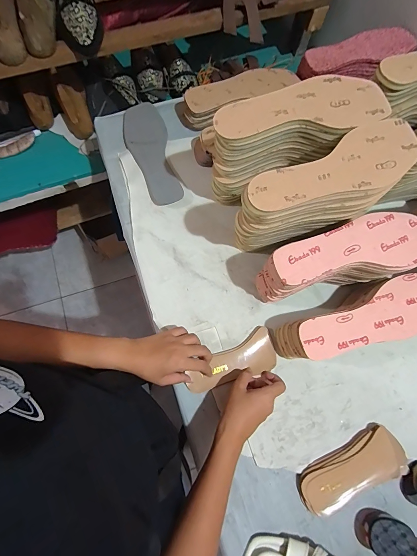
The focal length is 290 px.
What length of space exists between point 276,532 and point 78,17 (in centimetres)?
95.8

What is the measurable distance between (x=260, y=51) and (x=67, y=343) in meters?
1.004

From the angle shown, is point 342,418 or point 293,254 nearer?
point 293,254

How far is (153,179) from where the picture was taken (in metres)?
0.571

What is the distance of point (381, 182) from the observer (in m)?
0.368

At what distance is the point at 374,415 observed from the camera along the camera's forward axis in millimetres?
479

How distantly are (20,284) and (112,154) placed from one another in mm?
979

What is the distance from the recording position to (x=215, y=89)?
1.943 feet

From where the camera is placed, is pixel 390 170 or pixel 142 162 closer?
pixel 390 170

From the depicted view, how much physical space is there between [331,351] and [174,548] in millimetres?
299

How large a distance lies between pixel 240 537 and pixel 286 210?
46.4 centimetres

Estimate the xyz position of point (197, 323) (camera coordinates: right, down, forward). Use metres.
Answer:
(-0.019, 0.079, 0.511)

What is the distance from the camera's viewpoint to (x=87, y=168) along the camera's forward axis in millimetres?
762

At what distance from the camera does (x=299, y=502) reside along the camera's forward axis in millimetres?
440

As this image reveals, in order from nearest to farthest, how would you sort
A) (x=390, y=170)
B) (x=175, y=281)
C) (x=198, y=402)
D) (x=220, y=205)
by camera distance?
1. (x=390, y=170)
2. (x=198, y=402)
3. (x=175, y=281)
4. (x=220, y=205)

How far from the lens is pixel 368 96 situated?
1.313 ft

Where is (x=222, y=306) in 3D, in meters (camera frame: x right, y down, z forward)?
(0.025, 0.050, 0.522)

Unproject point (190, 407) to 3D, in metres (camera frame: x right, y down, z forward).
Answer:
(-0.028, 0.208, 0.472)

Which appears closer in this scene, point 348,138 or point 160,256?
point 348,138

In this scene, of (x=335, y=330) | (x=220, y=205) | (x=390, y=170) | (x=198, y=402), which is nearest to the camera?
(x=390, y=170)

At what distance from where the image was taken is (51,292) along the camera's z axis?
51.09 inches

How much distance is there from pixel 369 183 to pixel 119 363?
40.1cm

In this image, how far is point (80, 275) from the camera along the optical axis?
1.317 metres
